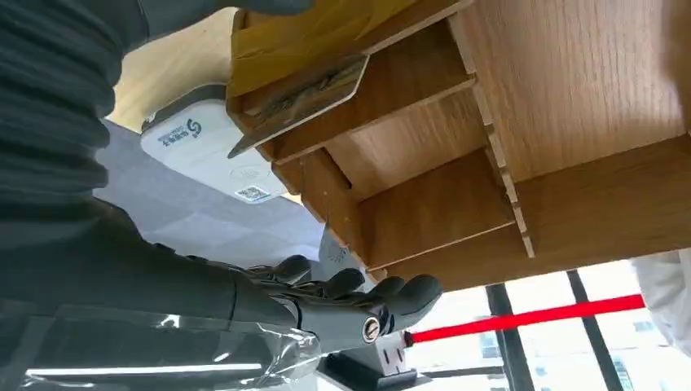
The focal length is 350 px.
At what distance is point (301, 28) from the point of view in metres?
0.15

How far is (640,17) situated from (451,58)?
9.5 cm

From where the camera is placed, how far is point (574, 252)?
0.20 m

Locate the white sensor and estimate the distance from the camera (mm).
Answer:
[208,150], 252 mm

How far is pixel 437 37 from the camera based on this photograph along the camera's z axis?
0.495 ft

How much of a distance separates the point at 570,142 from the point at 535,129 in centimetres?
2.5

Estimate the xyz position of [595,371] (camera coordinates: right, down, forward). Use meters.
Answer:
(1.952, 1.362, 2.732)

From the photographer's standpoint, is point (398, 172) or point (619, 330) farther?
point (619, 330)

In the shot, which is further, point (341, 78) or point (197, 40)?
point (197, 40)

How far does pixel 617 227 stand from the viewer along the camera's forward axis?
197mm

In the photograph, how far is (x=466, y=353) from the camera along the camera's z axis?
330.6 centimetres

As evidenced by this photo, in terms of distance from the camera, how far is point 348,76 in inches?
4.97

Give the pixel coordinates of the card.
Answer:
(297, 101)

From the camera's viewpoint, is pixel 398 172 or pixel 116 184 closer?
pixel 398 172

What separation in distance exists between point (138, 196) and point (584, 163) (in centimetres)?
215.8

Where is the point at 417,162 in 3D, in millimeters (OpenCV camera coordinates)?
(47, -23, 230)

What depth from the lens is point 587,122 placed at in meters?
0.20

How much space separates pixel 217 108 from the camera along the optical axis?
22.0cm

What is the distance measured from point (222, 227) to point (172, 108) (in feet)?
7.75
